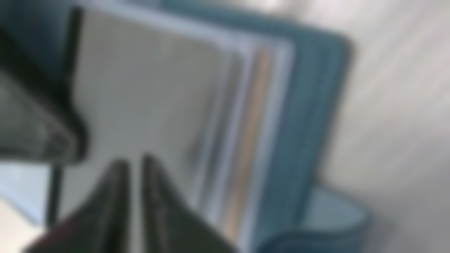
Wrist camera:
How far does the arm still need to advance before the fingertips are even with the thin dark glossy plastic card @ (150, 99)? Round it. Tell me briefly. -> The thin dark glossy plastic card @ (150, 99): 0.03 m.
